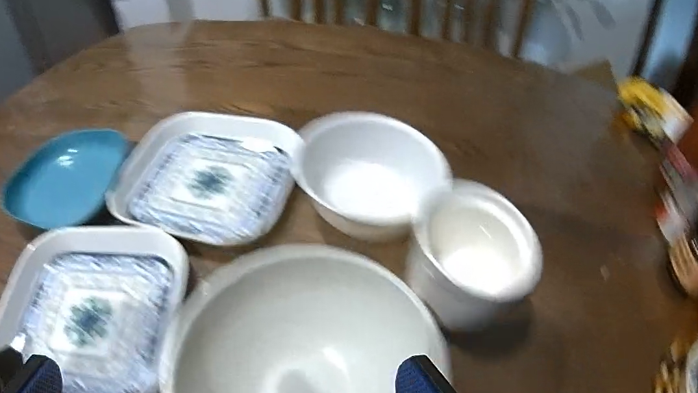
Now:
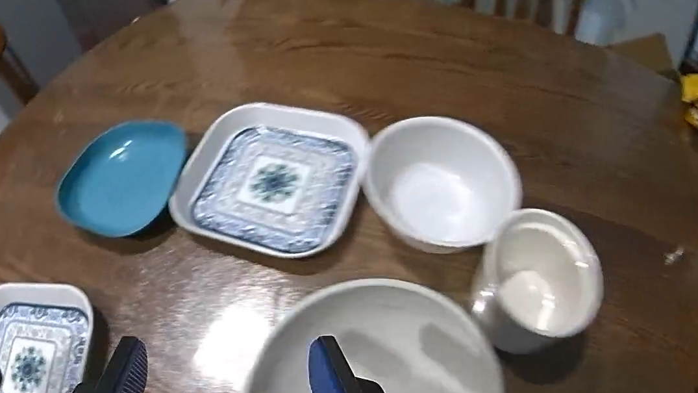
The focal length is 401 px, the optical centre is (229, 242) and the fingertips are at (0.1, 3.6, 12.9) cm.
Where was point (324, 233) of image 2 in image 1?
[258, 224]
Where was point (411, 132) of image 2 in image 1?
[341, 130]
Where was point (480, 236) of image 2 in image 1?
[411, 215]
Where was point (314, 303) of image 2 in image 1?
[242, 278]
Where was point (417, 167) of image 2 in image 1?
[347, 160]
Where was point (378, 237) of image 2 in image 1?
[311, 228]
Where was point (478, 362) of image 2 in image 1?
[415, 323]
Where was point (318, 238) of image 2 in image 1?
[252, 229]
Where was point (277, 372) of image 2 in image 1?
[206, 347]
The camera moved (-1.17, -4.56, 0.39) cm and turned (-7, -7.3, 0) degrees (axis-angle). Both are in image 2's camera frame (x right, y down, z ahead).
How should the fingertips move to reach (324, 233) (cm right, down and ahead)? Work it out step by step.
Match in image 1: (258, 224)
Lens distortion: small
Without the rotation = (258, 224) rotated by (7, 7.3, 0) degrees = (311, 174)
Shift in y = 174 - 233 = -59 px
Pixels from centre = 174 - 242 = -68 px
Depth = (focal length * move down - pixels from centre * move ahead) / shift = (401 * (-4.56) - (-68) * 0.39) / (-59) = (-1828.56 - (-26.52)) / (-59) = -1802.04 / (-59) = 30.5 cm
Right of the camera: about 7.4 cm
Down from the camera: about -0.7 cm
Offset = (right, down, depth) - fingertips = (7.4, -0.7, 30.5) - (0.1, 3.6, 12.9) = (7.3, -4.3, 17.6) cm
Between the fingers? no
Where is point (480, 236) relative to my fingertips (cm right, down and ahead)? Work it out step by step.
Match in image 1: (411, 215)
Lens distortion: significant, but it mostly cancels in the depth
Without the rotation = (411, 215) rotated by (7, 7.3, 0) degrees = (481, 161)
Shift in y = 161 - 236 = -75 px
Pixels from centre = 161 - 242 = -81 px
Depth = (focal length * move down - pixels from centre * move ahead) / shift = (401 * (-4.56) - (-81) * 0.39) / (-75) = (-1828.56 - (-31.59)) / (-75) = -1796.97 / (-75) = 24.0 cm
Right of the camera: about 17.5 cm
Down from the camera: about -0.4 cm
Offset = (right, down, depth) - fingertips = (17.5, -0.4, 24.0) - (0.1, 3.6, 12.9) = (17.4, -4.0, 11.1) cm
Between the fingers? no
